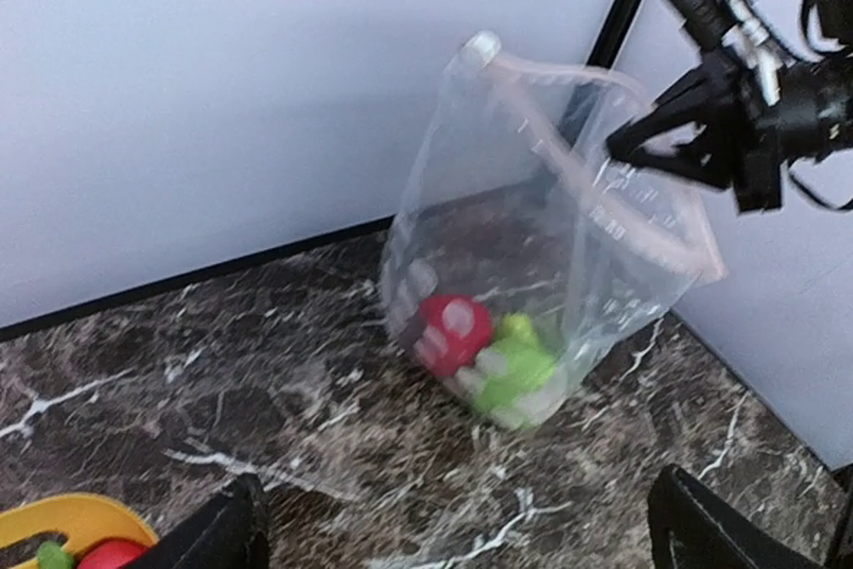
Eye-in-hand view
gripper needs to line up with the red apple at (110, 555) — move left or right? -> left
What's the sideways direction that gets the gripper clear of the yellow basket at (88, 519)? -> right
